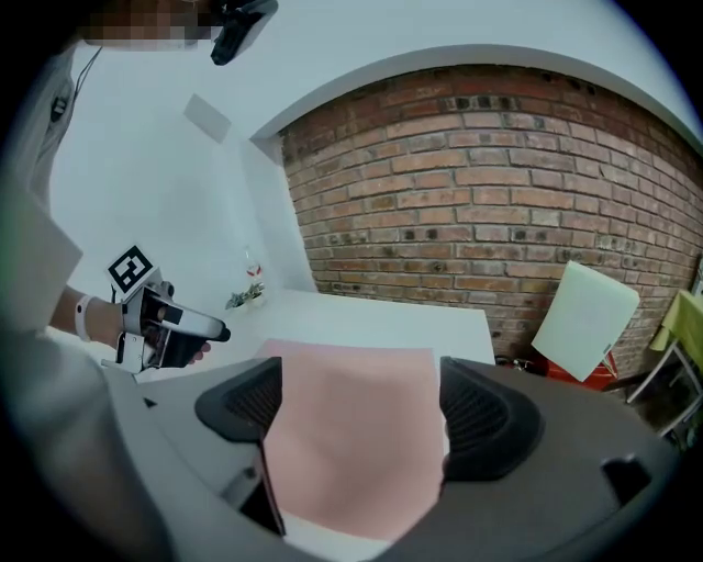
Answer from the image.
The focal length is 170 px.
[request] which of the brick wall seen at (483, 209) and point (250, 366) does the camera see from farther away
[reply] Between point (250, 366) and the brick wall seen at (483, 209), the one that lies farther from the camera is the brick wall seen at (483, 209).
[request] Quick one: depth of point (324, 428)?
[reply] The distance between the lens and point (324, 428) is 172 millimeters.
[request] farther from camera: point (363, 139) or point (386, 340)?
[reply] Of point (363, 139) and point (386, 340), the camera is farther from point (363, 139).
